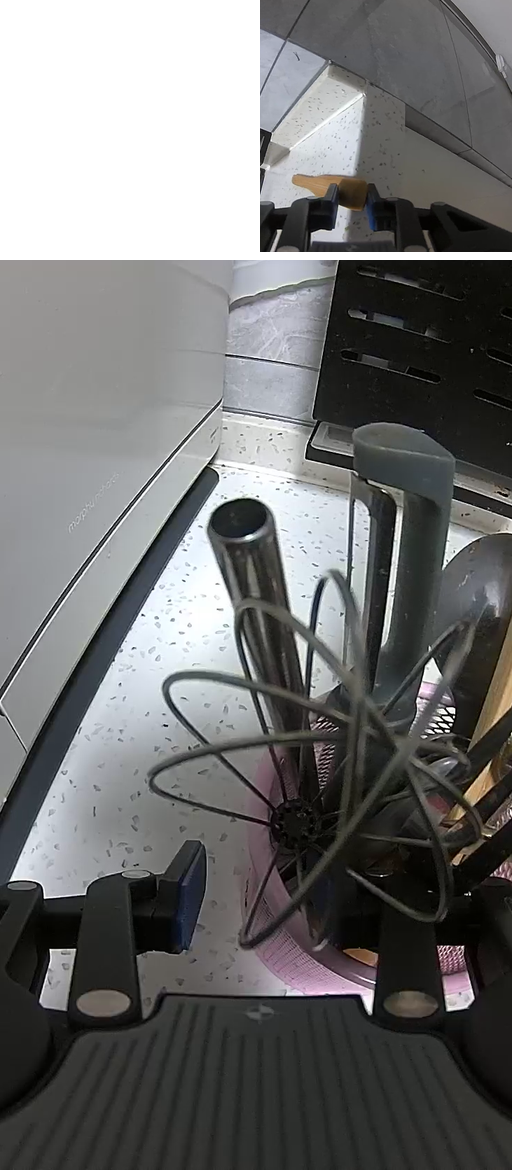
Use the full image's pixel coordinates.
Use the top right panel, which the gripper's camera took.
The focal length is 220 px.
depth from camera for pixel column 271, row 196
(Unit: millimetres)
366

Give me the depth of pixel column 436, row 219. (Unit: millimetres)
80

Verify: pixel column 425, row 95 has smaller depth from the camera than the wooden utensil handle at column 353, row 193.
no

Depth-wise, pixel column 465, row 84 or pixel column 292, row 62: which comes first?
pixel column 292, row 62

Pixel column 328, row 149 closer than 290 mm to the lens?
yes

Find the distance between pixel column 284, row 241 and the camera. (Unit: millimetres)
56

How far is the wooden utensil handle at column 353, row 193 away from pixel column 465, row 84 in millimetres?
364

